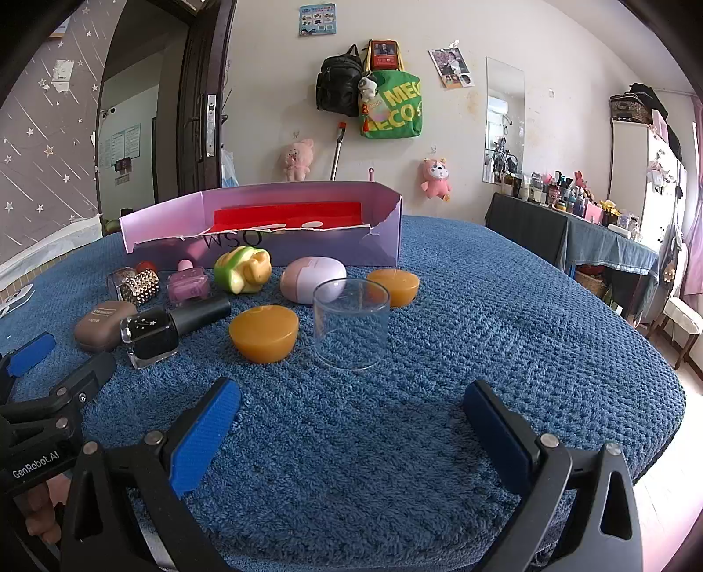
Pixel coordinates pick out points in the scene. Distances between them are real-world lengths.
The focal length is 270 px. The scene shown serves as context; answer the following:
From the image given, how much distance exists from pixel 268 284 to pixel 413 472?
0.590ft

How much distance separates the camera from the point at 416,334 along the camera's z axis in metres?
0.156

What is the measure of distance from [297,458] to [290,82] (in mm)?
1638

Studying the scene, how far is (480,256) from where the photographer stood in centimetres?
30.3

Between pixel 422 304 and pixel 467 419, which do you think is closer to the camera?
pixel 467 419

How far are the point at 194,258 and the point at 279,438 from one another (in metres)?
0.216

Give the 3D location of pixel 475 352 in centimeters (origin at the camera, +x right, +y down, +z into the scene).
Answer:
(7.0, 2.7, 14.1)

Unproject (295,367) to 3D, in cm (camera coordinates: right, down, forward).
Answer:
(-2.8, 3.1, 13.0)

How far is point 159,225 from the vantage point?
29.3 cm

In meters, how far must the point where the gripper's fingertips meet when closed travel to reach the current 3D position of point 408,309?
0.072

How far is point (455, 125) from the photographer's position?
1.206 meters

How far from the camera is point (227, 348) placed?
5.51 inches

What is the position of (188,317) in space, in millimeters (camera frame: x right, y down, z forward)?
(-101, 7, 145)

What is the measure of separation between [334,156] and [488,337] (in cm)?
136.8

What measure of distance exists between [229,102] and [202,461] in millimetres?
1729

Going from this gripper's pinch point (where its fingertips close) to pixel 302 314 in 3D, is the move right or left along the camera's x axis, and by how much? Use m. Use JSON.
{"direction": "left", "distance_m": 0.033}

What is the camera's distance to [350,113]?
3.671ft

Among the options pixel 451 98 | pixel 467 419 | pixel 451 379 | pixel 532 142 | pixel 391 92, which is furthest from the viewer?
pixel 532 142

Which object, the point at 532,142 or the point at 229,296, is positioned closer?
the point at 229,296

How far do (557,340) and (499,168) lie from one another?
5.415 ft

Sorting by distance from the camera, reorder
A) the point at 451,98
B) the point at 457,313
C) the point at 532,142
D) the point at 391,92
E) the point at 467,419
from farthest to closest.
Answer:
1. the point at 532,142
2. the point at 451,98
3. the point at 391,92
4. the point at 457,313
5. the point at 467,419

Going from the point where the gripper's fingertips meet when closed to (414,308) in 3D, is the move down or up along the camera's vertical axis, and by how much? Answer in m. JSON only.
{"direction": "up", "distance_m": 0.034}

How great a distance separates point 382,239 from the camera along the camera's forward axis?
236mm

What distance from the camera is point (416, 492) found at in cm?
7.3

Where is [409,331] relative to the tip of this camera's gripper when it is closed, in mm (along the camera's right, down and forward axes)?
(33, -21, 30)

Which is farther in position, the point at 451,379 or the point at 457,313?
the point at 457,313

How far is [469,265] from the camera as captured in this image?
26.8 cm
